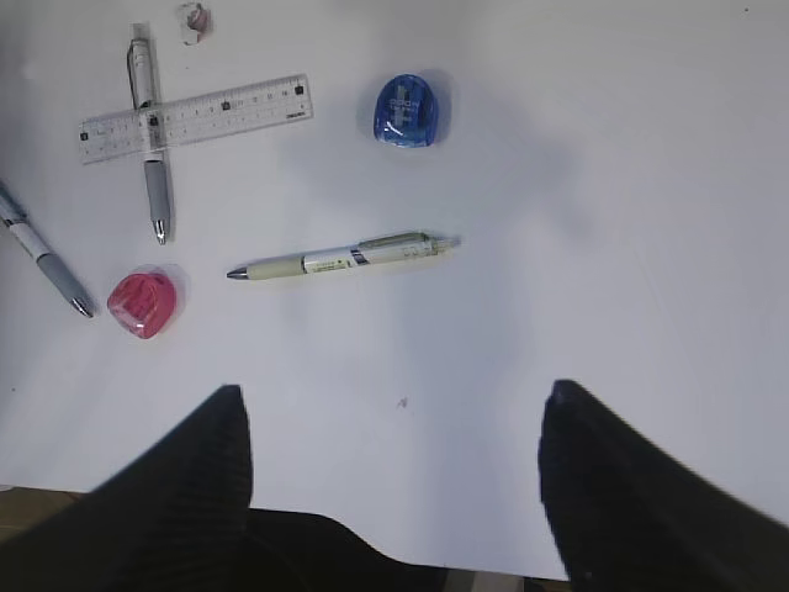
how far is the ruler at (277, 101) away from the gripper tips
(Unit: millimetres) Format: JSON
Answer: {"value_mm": 313}
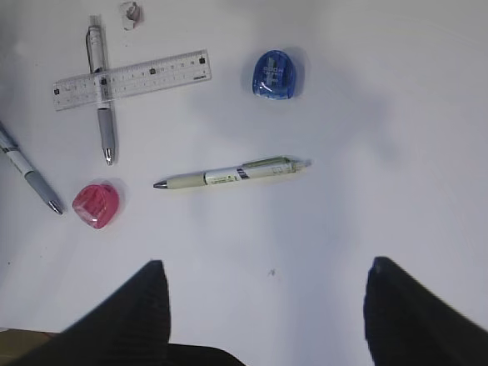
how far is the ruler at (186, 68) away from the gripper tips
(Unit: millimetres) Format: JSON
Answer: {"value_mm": 313}
